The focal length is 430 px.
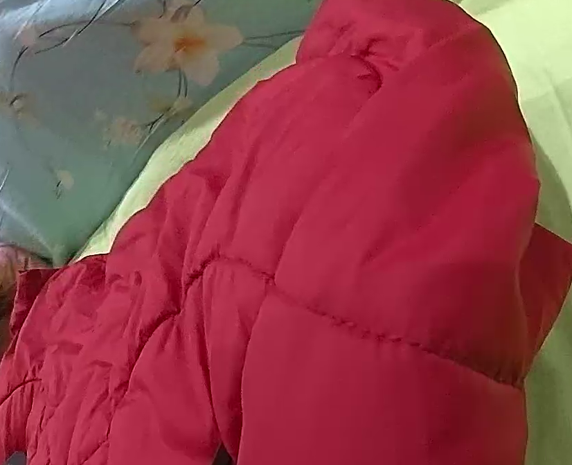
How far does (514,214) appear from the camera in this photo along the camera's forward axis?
0.079 metres

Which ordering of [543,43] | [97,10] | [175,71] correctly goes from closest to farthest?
[543,43] < [97,10] < [175,71]

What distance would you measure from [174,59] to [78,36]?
10.7cm

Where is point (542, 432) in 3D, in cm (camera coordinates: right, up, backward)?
(9.3, -6.7, -12.1)

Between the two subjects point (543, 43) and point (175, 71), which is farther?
point (175, 71)

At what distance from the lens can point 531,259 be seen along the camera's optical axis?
0.349 ft

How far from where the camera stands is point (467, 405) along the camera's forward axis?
0.196 feet

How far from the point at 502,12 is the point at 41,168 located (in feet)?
1.860

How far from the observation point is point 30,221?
630mm

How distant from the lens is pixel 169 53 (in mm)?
393

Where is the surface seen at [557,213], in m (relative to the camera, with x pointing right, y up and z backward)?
(0.118, 0.015, -0.162)

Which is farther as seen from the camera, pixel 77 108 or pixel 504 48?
pixel 77 108

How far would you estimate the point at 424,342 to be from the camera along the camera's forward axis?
65mm

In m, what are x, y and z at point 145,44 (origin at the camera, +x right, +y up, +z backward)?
(-0.138, 0.193, -0.381)

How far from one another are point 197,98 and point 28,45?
20.8 cm

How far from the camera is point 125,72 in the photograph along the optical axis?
0.411 m

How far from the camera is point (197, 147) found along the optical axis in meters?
0.450

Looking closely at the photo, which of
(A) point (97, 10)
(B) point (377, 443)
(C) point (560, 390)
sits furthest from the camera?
(A) point (97, 10)

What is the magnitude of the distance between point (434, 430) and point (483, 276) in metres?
0.029

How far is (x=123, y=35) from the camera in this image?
0.370m

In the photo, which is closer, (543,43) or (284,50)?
(543,43)

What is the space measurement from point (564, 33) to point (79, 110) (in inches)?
18.74
